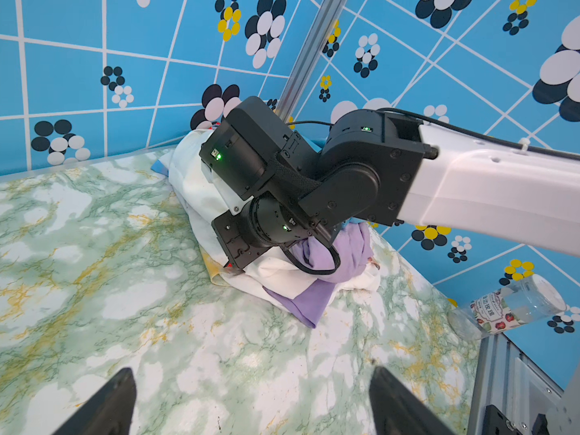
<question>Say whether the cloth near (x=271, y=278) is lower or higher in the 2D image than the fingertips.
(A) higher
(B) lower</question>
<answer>(A) higher</answer>
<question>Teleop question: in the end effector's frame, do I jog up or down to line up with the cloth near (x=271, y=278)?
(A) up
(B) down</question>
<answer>(B) down</answer>
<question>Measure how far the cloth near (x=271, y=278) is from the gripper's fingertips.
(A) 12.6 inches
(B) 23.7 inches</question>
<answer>(A) 12.6 inches</answer>
